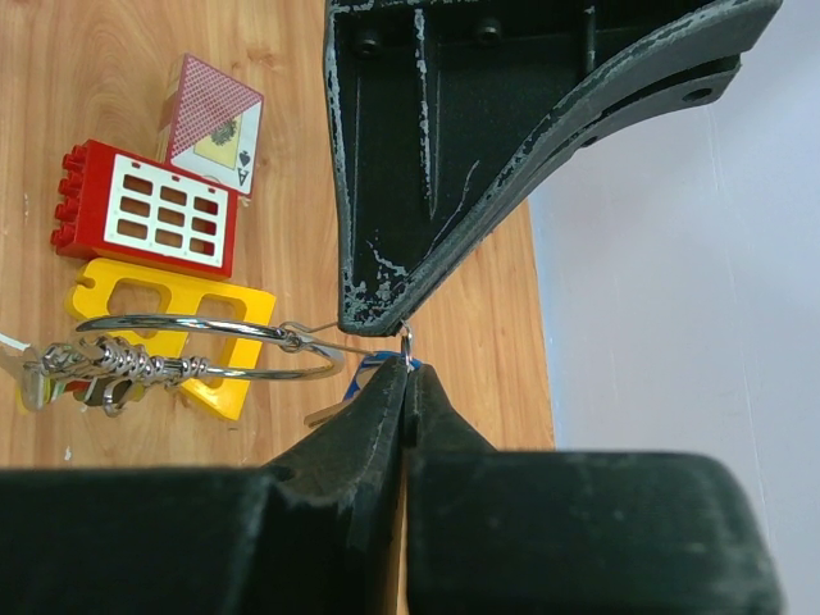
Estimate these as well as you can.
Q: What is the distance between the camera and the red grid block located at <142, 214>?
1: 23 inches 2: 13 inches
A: 2
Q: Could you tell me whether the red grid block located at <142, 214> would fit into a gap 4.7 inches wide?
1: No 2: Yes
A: 2
